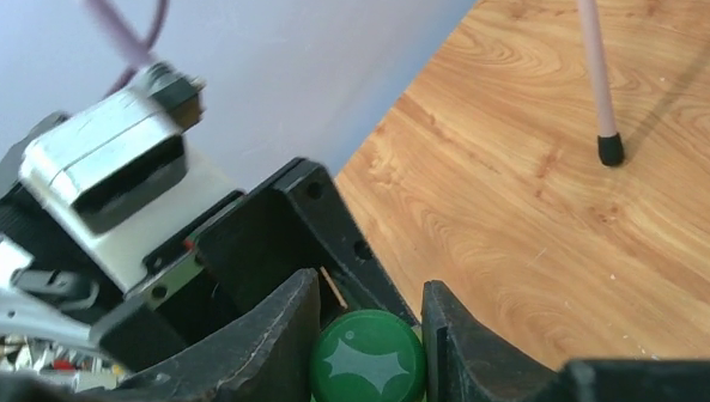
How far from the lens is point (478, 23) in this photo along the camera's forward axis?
692 millimetres

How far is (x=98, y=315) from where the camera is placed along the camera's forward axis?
0.31 m

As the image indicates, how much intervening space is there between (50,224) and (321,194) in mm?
124

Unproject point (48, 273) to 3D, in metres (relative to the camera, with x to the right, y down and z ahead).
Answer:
(-0.183, 0.044, 0.319)

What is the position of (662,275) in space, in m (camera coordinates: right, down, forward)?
(0.214, 0.052, 0.339)

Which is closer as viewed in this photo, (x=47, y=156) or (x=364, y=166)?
(x=47, y=156)

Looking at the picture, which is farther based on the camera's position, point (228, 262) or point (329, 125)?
point (329, 125)

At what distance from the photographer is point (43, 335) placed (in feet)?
1.52

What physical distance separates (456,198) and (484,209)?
1.81 inches

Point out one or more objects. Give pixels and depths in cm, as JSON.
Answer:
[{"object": "green cap", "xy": [368, 364], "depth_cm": 12.3}]

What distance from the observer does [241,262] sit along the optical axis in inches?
8.37

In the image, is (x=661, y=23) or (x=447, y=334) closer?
(x=447, y=334)

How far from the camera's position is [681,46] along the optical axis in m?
0.42

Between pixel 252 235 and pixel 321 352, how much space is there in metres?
0.10

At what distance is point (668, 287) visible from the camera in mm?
331

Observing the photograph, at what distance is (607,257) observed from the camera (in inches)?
14.85

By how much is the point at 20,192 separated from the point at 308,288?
0.16 m

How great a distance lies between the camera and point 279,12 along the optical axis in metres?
0.69
